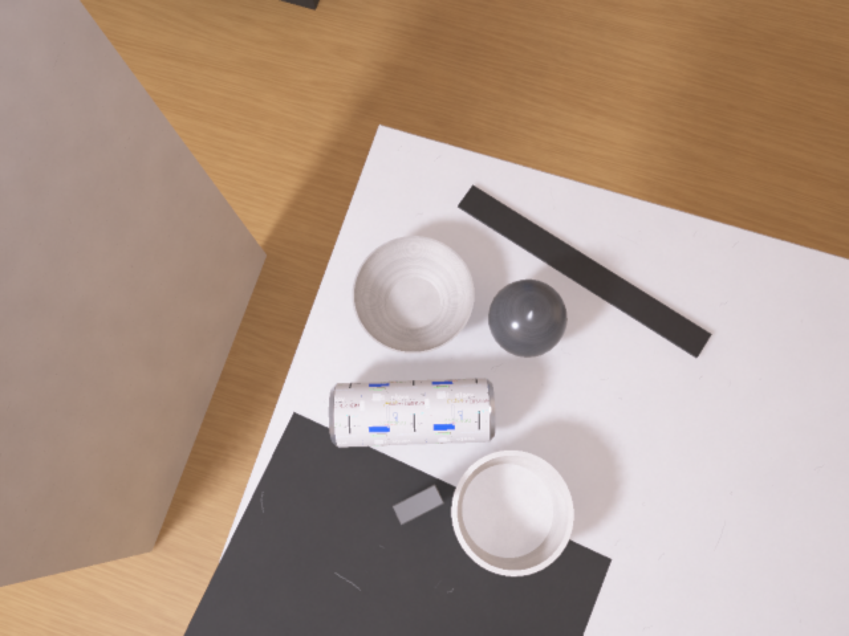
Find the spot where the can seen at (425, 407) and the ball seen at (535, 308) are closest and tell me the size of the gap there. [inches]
1

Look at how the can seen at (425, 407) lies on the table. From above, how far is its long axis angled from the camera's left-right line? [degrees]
2

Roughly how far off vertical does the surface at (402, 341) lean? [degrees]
43

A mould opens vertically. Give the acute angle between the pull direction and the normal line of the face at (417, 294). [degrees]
0

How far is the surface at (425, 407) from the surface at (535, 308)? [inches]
5

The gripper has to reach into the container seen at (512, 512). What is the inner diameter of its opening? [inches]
3

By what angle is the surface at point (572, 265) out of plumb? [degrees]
90

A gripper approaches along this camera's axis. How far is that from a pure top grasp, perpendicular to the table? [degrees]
13

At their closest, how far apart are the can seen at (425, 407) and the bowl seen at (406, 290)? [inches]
1

